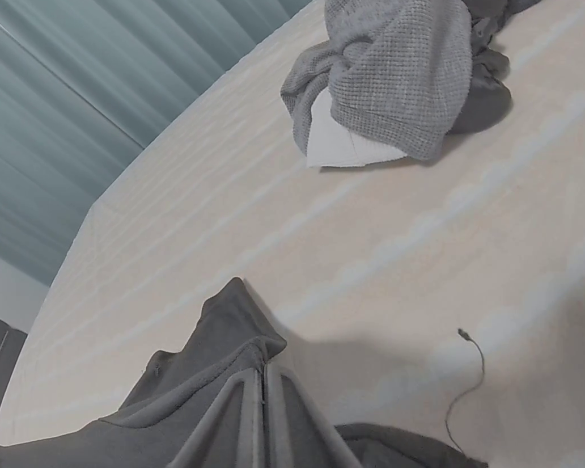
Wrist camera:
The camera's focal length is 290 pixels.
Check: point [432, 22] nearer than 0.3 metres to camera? yes
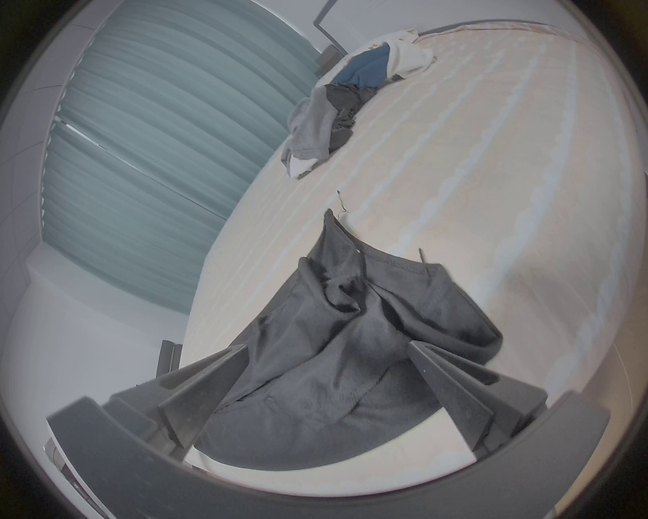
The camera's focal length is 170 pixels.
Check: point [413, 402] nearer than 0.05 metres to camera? no
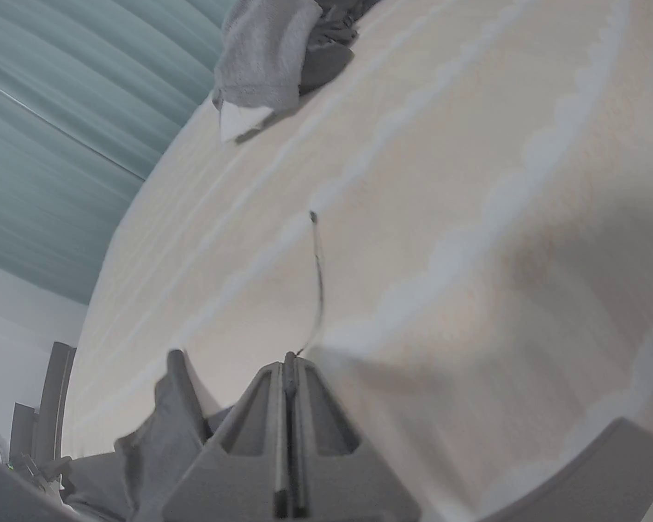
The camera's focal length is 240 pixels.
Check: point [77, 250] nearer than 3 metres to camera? yes
